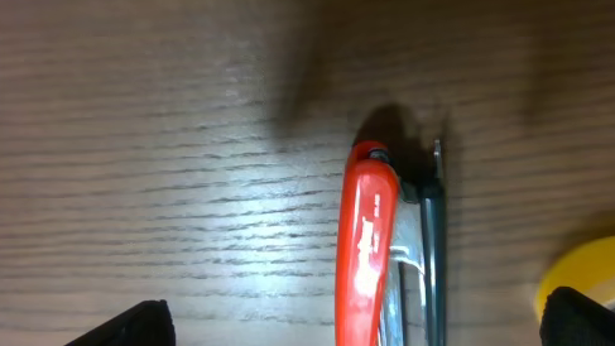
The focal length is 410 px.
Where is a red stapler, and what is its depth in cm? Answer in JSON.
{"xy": [393, 208], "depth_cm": 11.8}
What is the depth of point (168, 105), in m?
0.13
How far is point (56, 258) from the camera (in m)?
0.16
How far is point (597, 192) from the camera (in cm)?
13.4
